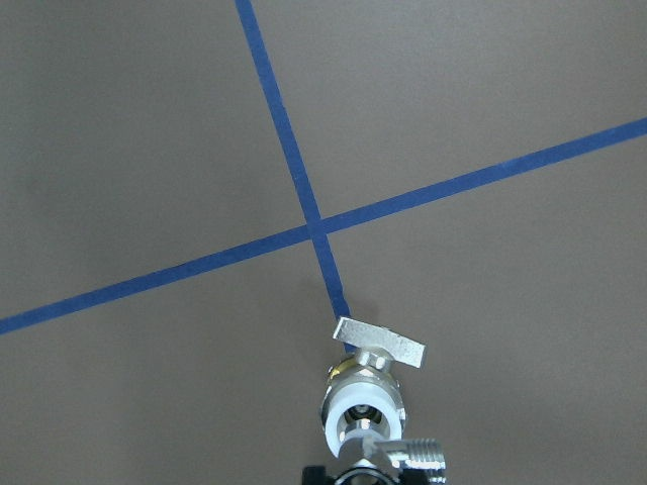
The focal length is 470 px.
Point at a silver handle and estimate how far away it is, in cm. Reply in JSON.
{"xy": [380, 344], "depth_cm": 24.5}
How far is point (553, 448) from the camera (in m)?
0.29
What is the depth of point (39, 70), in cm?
32.3
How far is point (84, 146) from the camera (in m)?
0.32
